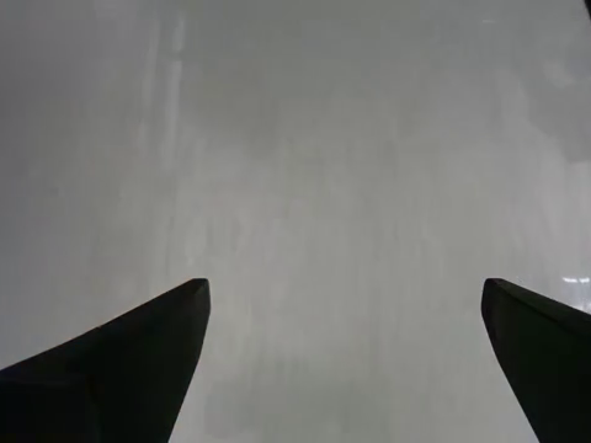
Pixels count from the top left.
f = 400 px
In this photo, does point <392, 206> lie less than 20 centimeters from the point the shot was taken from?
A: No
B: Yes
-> A
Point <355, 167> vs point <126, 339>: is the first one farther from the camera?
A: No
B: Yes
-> B
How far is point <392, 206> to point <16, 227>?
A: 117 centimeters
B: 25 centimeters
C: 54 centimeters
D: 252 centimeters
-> B
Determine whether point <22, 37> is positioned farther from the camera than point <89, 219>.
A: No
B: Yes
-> B
